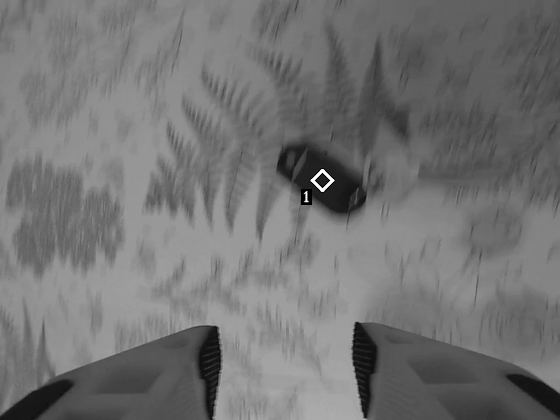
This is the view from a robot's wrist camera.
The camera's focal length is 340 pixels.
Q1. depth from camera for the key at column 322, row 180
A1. ~16.2 centimeters

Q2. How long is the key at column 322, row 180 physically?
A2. ~4.8 centimeters

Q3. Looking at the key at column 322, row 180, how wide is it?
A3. ~2.1 centimeters

